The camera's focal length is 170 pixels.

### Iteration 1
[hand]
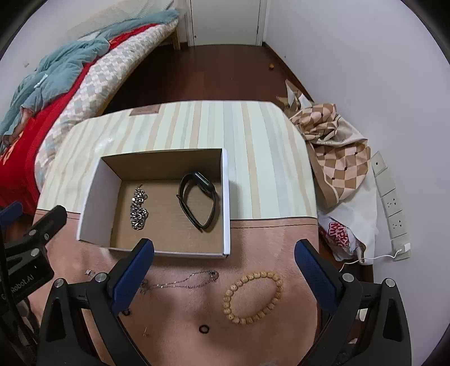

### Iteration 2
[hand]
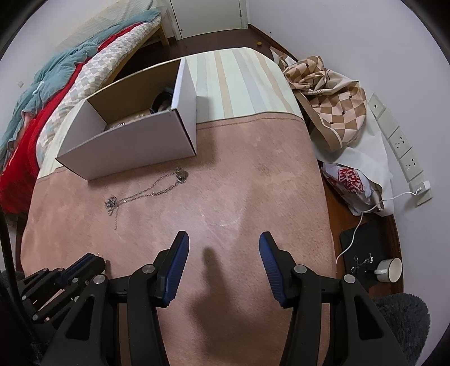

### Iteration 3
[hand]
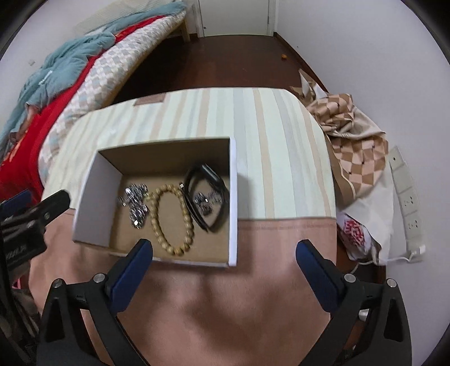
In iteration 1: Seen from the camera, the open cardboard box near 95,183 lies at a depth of 0.185m.
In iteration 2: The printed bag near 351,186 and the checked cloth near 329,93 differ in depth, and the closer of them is the printed bag.
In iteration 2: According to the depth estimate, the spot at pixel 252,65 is 0.254m from the camera.
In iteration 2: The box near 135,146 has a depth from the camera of 0.157m.
